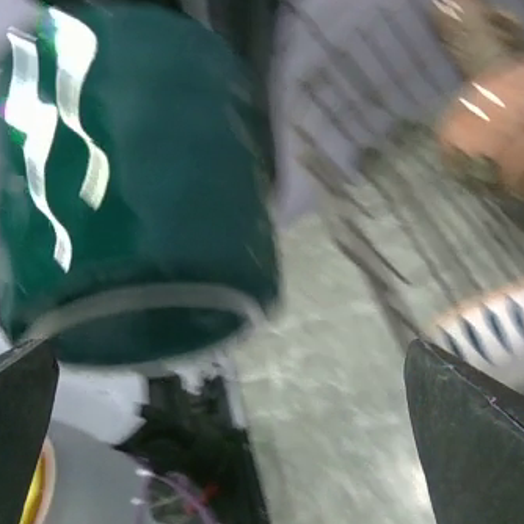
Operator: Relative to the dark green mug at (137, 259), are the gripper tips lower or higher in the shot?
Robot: lower
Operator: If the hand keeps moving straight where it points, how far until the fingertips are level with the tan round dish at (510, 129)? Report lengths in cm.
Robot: 32.8 cm
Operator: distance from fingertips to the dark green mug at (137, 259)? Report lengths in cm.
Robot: 3.2 cm
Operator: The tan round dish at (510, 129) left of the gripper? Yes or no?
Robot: no
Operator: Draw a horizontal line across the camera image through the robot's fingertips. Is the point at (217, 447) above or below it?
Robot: below
